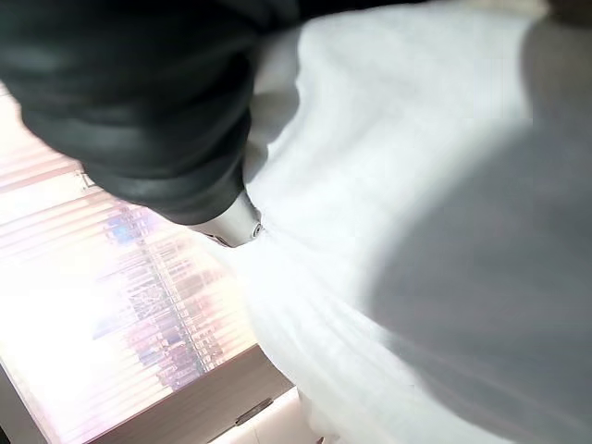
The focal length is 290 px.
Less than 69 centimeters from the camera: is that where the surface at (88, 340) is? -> No
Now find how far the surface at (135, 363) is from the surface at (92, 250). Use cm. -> 43.1
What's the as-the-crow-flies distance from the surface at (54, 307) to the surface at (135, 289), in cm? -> 24.0
